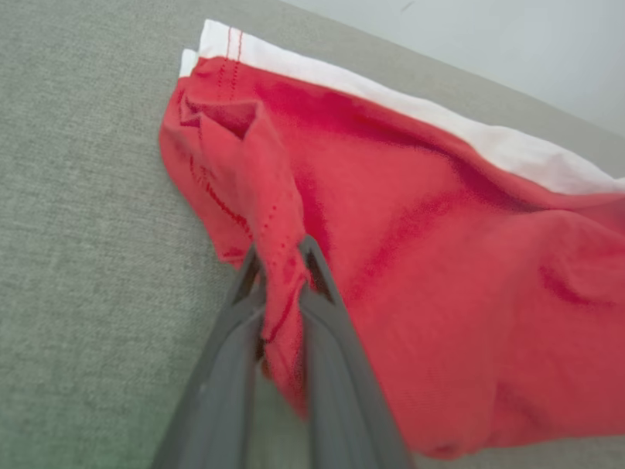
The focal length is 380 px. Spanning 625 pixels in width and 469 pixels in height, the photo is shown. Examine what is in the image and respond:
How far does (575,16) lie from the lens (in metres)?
0.530

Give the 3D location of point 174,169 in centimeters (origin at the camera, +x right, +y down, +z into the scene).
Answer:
(-5.3, -2.5, 14.0)

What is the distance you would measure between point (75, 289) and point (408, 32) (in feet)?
1.816

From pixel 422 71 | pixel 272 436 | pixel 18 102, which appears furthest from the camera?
pixel 422 71

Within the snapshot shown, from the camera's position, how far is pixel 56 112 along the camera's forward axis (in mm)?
140

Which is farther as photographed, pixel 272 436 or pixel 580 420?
pixel 580 420

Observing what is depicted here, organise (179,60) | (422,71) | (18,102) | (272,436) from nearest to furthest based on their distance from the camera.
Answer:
(272,436)
(18,102)
(179,60)
(422,71)

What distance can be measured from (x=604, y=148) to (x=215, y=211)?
1.408 ft

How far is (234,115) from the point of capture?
0.139 metres

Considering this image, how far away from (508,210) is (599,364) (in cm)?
7.4

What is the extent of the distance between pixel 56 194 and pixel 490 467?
17.8cm

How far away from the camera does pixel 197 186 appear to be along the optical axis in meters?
0.136

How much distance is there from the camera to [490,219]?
181mm

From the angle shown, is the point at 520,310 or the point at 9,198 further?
the point at 520,310

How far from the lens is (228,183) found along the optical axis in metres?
0.122

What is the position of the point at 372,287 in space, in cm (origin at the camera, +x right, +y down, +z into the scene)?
(2.1, 1.9, 13.9)

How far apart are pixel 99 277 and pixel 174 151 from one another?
0.056 metres

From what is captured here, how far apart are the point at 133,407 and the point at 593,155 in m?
0.430

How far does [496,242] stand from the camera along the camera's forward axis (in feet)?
0.535

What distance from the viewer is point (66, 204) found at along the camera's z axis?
12.1cm

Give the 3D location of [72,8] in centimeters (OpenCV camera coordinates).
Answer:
(-12.7, -12.1, 18.5)

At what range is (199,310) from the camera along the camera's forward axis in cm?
12.0
